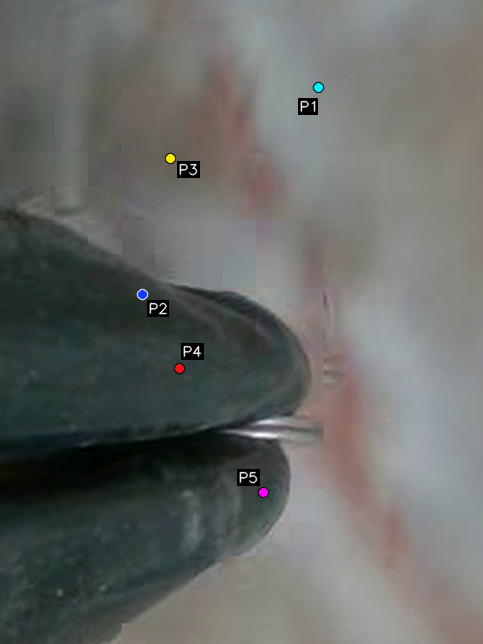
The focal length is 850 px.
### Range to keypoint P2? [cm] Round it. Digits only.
7

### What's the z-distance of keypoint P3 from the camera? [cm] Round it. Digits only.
18

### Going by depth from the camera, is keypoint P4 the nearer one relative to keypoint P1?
Yes.

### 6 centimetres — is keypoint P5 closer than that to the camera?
No.

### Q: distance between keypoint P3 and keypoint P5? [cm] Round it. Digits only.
11

